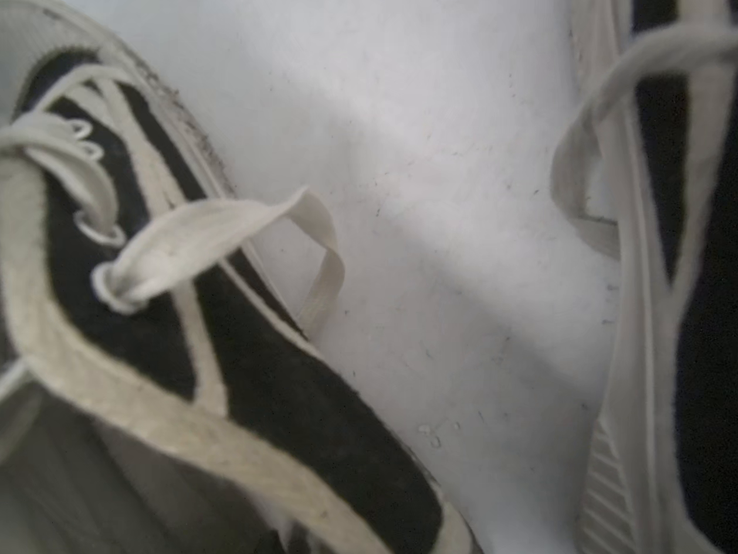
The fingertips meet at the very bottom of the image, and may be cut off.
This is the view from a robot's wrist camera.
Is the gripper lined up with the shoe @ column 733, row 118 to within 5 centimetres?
Nope.
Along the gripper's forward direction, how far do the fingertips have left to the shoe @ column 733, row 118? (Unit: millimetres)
~12 millimetres.
